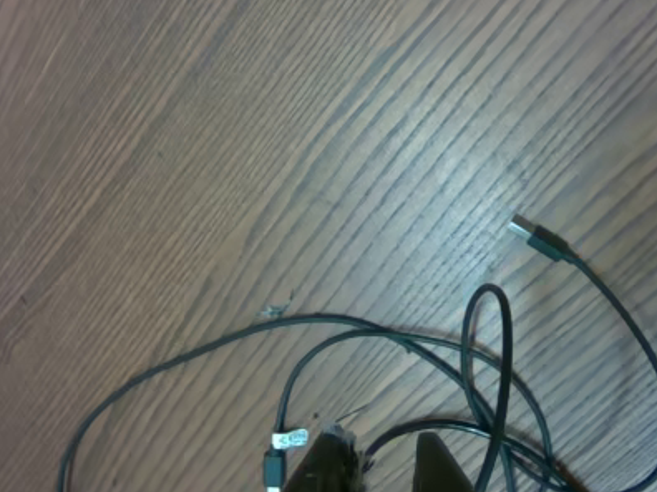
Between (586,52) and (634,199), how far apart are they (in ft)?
0.241

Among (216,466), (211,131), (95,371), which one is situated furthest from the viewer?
(95,371)

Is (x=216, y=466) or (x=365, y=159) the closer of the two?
(x=365, y=159)

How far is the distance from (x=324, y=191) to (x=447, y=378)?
12.3cm

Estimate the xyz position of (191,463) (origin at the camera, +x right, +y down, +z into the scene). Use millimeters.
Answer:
(-87, 141, 356)

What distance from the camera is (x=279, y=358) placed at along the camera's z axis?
1.059ft

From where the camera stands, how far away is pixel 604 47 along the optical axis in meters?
0.240

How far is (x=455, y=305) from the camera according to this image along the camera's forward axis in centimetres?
28.0

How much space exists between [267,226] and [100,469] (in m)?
0.217

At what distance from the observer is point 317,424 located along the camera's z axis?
1.043ft

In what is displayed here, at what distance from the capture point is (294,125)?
0.995 ft

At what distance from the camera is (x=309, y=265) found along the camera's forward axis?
30.9 centimetres

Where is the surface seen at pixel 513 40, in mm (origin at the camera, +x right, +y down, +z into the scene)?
(90, -100, 255)

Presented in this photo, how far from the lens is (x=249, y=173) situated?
317 mm

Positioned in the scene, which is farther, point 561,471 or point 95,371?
point 95,371

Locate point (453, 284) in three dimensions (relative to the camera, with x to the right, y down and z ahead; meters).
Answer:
(0.066, 0.020, 0.279)

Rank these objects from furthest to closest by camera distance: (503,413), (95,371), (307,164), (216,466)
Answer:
1. (95,371)
2. (216,466)
3. (307,164)
4. (503,413)

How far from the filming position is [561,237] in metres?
0.256

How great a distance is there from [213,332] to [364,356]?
9.7 cm

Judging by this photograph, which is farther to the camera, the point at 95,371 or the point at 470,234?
the point at 95,371

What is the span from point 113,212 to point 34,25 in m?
0.127

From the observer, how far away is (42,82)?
0.365 metres

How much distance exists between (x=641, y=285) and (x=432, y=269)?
10.3 cm
